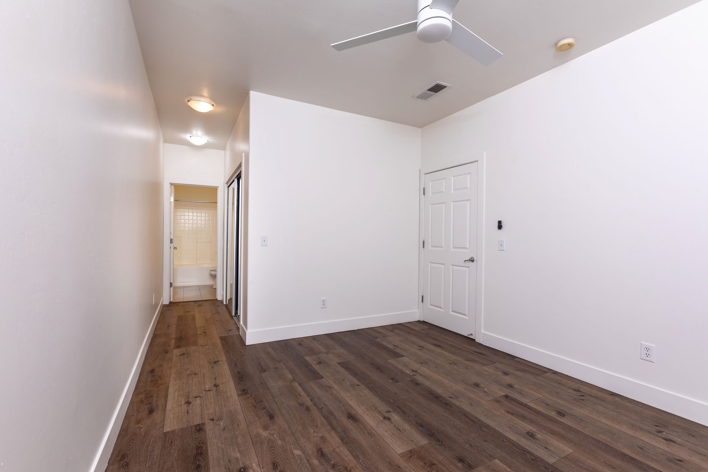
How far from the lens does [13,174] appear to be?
780mm

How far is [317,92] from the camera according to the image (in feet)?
11.3

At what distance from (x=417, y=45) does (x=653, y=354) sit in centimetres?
283

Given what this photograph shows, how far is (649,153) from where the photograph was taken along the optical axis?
91.7 inches

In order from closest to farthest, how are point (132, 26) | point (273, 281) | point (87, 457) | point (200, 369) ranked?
point (87, 457), point (132, 26), point (200, 369), point (273, 281)

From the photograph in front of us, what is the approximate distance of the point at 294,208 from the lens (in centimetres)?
368

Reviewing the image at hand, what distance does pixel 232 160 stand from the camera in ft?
15.3

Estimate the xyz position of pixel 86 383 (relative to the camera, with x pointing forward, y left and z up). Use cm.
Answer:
(134, 111, -61)

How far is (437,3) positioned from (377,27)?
2.77 ft

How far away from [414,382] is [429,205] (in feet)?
7.87

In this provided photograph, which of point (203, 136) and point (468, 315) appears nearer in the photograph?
point (468, 315)

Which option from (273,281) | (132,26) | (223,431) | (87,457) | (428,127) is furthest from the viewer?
(428,127)

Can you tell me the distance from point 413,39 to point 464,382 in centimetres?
269

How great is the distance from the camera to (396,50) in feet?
8.58

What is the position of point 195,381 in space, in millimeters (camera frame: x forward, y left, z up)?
(2553, 1246, -1145)

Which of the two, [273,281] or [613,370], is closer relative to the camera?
[613,370]

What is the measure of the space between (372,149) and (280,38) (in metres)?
1.88

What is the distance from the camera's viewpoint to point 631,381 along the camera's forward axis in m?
2.36

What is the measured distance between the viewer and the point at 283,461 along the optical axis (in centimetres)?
166

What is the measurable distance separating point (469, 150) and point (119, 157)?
330 centimetres

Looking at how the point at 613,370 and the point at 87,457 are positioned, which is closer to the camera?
the point at 87,457

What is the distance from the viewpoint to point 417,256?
4449mm

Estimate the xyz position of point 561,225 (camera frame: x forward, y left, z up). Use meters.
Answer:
(2.83, -1.81, 0.09)
